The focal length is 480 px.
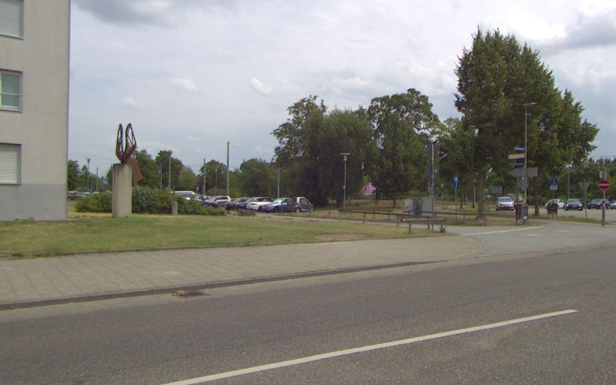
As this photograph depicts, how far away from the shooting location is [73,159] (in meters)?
76.3

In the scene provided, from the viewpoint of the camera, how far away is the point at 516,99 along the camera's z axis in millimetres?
29793

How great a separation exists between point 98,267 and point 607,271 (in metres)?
10.4

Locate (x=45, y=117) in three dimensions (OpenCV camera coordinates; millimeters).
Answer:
(-10396, -2834, 18653)

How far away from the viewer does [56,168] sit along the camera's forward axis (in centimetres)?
1890

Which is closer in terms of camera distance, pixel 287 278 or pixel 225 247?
pixel 287 278

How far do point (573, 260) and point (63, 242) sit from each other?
502 inches

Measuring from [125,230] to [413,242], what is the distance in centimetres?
934

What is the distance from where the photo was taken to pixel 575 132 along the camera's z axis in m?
39.1

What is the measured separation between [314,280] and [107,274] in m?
3.89

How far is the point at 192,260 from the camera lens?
1040 cm

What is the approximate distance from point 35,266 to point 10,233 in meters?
4.91

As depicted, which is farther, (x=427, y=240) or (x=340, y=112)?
(x=340, y=112)

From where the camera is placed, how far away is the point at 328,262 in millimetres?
10803

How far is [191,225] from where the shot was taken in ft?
58.5

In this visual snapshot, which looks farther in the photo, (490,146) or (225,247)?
(490,146)

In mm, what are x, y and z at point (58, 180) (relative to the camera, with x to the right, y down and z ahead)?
(-10032, -455, 18972)

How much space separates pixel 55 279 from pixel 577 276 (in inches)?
385

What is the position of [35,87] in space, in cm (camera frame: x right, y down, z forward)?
(-1067, -395, 1844)

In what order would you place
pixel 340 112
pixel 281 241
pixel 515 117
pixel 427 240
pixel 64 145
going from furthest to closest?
pixel 340 112 > pixel 515 117 > pixel 64 145 > pixel 427 240 > pixel 281 241

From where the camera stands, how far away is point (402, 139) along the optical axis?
49.6 metres

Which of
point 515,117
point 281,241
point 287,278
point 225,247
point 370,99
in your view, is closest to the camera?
point 287,278

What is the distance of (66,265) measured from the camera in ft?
31.2
